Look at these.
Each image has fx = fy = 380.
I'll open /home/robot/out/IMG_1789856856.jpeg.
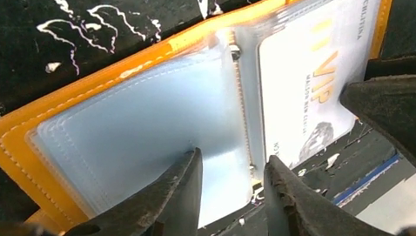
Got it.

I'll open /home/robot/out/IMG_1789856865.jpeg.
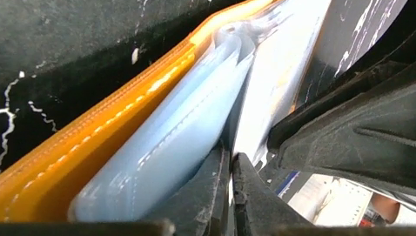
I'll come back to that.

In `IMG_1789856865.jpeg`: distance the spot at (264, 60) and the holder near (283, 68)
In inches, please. ~0.8 inches.
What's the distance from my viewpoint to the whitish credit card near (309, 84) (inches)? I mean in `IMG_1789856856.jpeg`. ~6.1 inches.
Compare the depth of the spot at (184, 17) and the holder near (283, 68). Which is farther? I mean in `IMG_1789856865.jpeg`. The holder near (283, 68).
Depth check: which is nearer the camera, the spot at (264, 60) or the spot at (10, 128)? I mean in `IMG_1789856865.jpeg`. The spot at (10, 128).
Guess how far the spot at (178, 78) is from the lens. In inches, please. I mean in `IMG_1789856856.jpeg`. ~4.8 inches.
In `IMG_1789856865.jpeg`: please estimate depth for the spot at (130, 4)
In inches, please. ~3.2 inches.
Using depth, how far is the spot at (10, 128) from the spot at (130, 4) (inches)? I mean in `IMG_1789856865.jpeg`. ~1.4 inches.
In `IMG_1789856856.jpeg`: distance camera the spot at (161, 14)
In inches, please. ~4.4 inches.
